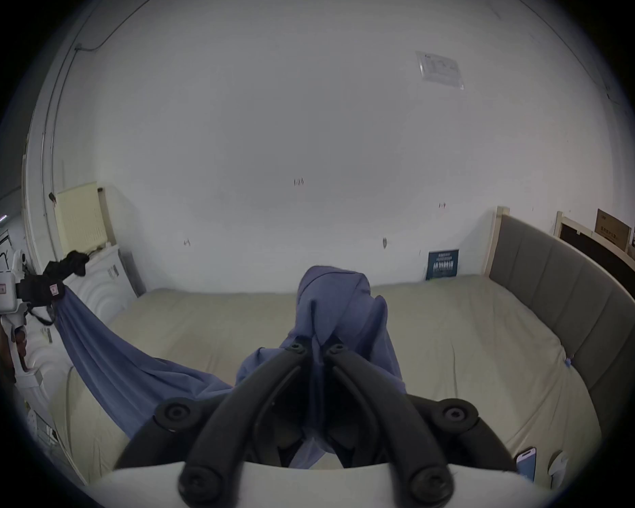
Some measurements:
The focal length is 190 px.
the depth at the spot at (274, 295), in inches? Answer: 33.3
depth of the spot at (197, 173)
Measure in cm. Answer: 72.7
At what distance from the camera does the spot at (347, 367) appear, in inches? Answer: 2.9
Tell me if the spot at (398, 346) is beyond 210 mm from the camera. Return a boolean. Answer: True
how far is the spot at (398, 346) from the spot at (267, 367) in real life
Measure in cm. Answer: 55.4
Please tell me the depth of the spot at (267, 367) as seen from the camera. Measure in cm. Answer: 7.3
